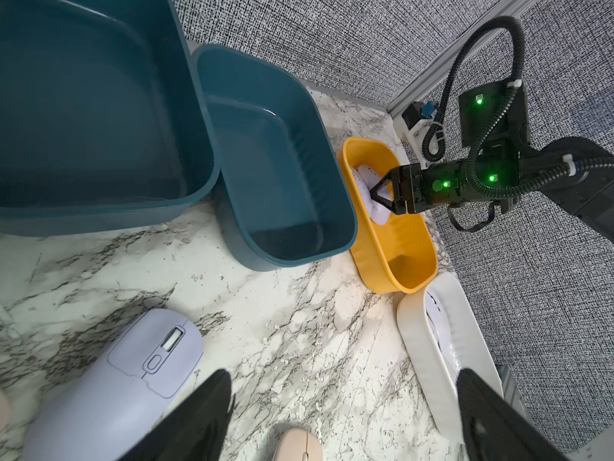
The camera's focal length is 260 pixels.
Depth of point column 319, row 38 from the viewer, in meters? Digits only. 0.451
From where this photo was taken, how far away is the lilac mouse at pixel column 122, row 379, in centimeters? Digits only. 18.1
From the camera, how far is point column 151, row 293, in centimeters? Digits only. 23.5
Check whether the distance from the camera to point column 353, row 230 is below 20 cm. No
